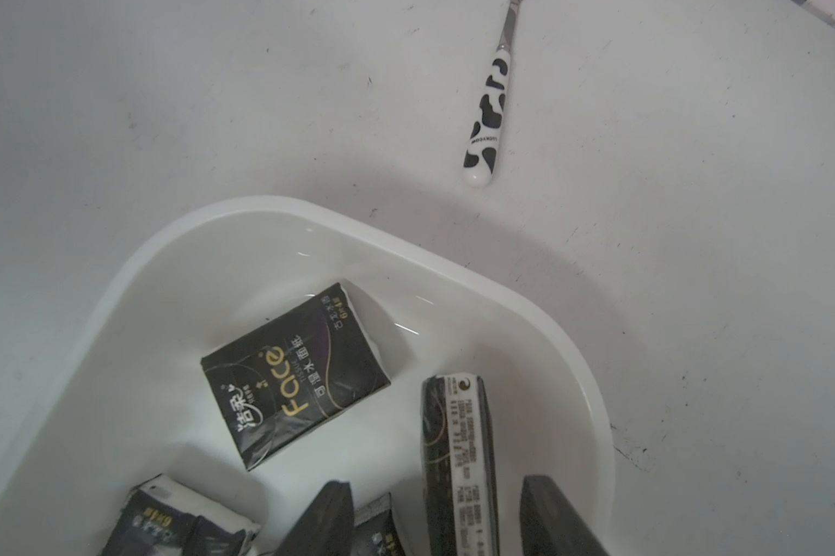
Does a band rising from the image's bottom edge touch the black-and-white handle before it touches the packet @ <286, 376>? no
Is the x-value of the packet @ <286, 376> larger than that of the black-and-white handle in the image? no
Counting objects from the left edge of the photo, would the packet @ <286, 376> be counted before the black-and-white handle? yes
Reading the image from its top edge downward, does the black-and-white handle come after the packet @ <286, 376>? no
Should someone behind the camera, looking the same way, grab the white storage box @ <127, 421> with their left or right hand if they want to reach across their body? right
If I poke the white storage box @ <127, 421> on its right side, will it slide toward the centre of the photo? no
